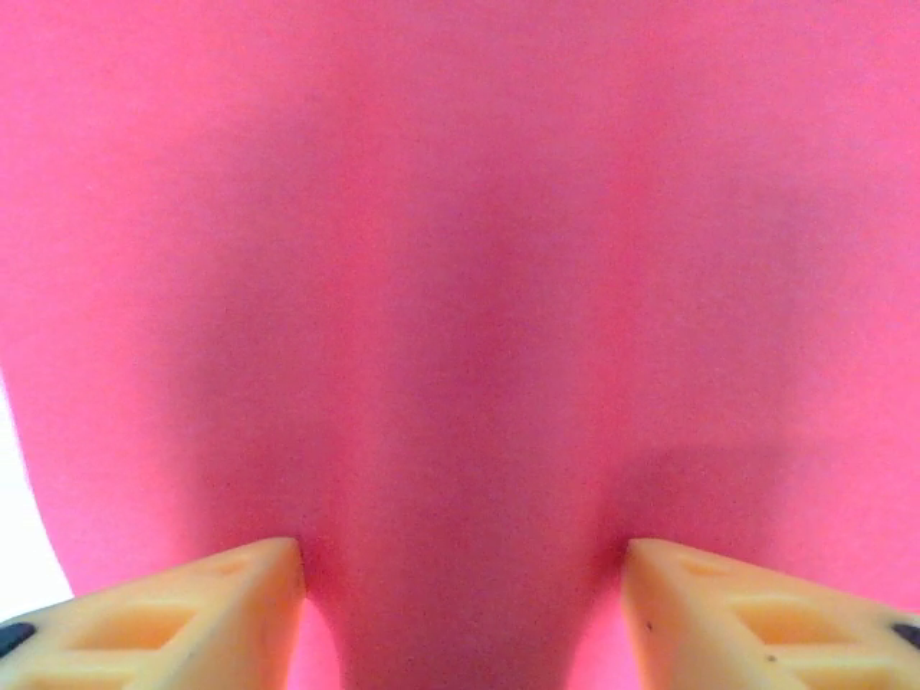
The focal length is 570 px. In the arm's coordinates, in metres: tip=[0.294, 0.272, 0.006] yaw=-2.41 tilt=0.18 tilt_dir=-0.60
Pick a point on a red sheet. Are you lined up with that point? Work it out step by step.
Red sheet: pixel (465, 295)
Going straight down, the gripper lands at: (464, 564)
Error right in the image ≈ 0.001 m
Error up in the image ≈ 0.046 m
Image right, in the arm's axes = (cos(yaw), sin(yaw)) = (cos(-2.41), sin(-2.41)) = (-0.744, -0.668)
Image up, in the arm's axes = (-sin(yaw), cos(yaw)) = (0.668, -0.744)
Move = error right × image right + error up × image up = 0.001 × (-0.744, -0.668) + 0.046 × (0.668, -0.744) = (0.030, -0.035) m
New position = tip + move = (0.294, 0.272) + (0.030, -0.035) = (0.324, 0.237) m
Length of the move = √(0.030² + (-0.035)²) = 0.046 m
Lined up (within 0.02 m)? 0.046 ≥ 0.02, so no
